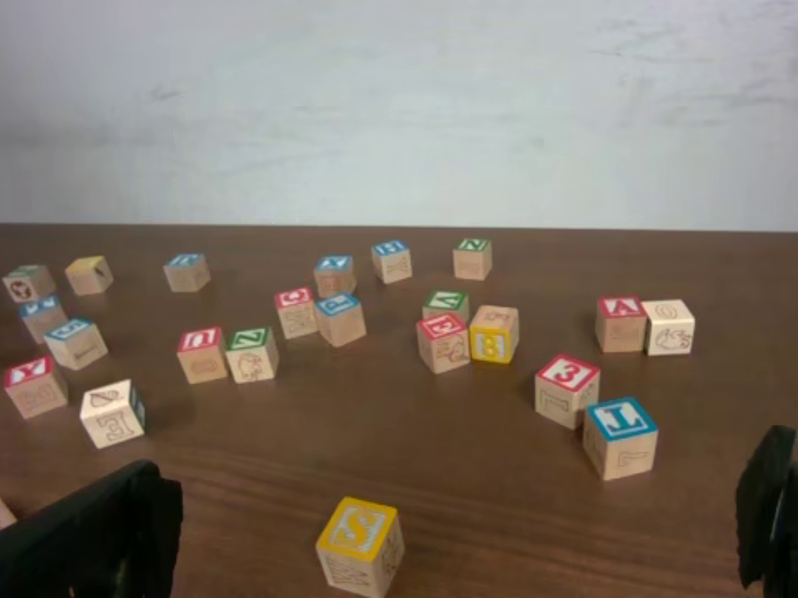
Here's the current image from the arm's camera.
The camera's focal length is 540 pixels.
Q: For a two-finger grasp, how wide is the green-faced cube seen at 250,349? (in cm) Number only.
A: 3.7
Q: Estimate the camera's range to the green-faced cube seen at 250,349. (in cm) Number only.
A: 40.5
